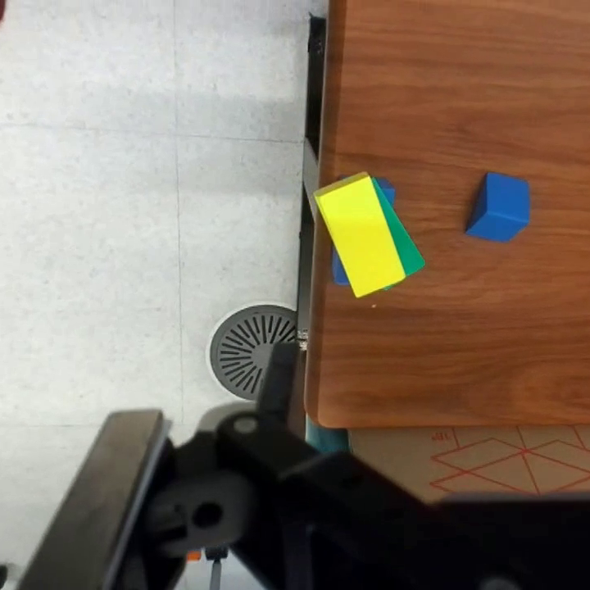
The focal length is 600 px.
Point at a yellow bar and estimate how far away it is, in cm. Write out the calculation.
Position in the image: (361, 235)
Edge pixels: (339, 181), (386, 287)
Size in the image = sqrt((386 - 339)^2 + (287 - 181)^2) = 116 px
Real size ≈ 6.1 cm
Distance from the camera = focal length * real size / size in the image = 600 * 6.1 / 116 = 31.6 cm
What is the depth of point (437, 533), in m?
0.08
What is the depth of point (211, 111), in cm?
102.7
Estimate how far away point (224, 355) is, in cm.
119.4
